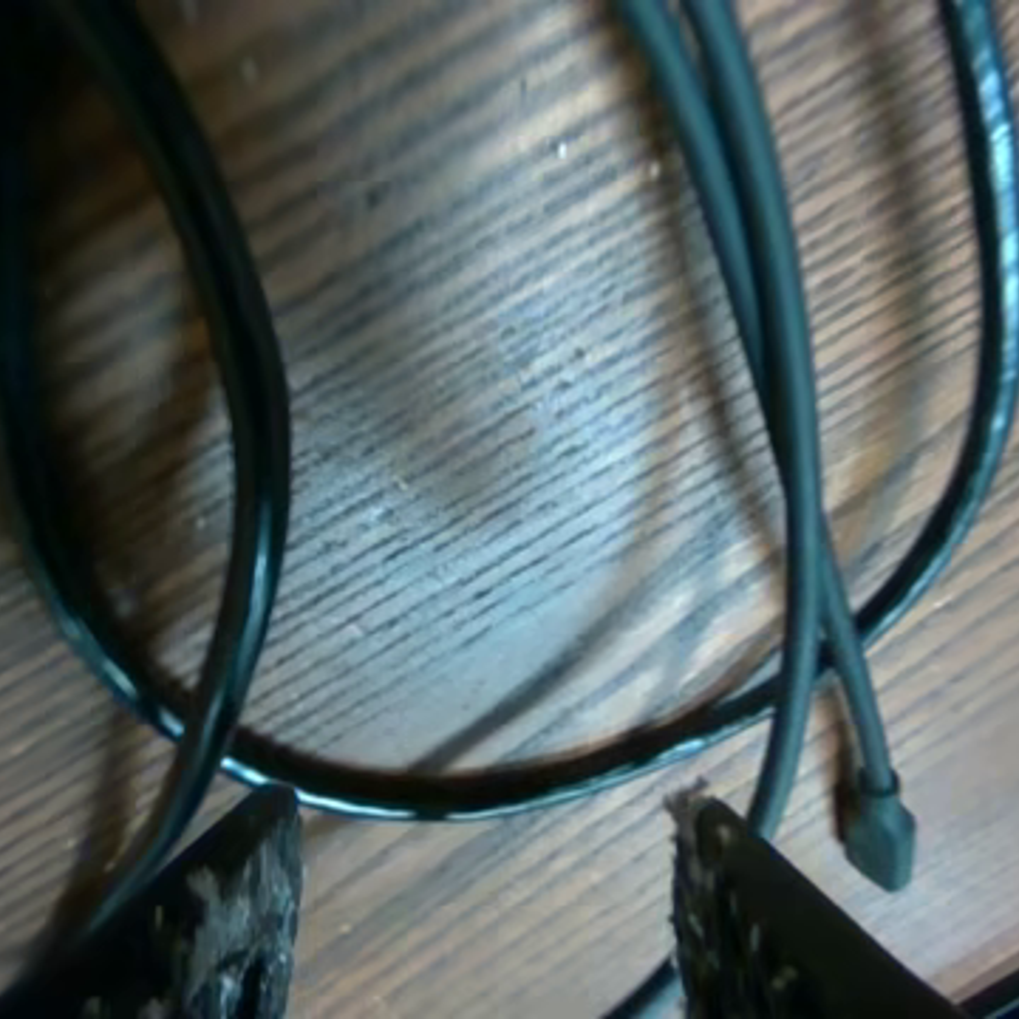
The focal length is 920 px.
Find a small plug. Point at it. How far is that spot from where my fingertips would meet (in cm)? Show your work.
Where the fingertips would meet: at (491, 837), depth ≈ 9.5 cm
Small plug: at (878, 822), depth ≈ 16.8 cm
Forward = object depth - fingertip depth = 16.8 - 9.5 = 7.3 cm
Right of the fingertips ≈ 7.0 cm
Down from the fingertips ≈ 2.3 cm
Distance = √(forward² + right² + down²) = √(7.3² + 7.0² + 2.3²) = 10.4 cm
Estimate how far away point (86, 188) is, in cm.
7.9
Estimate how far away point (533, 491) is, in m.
0.111
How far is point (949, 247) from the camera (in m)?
0.108
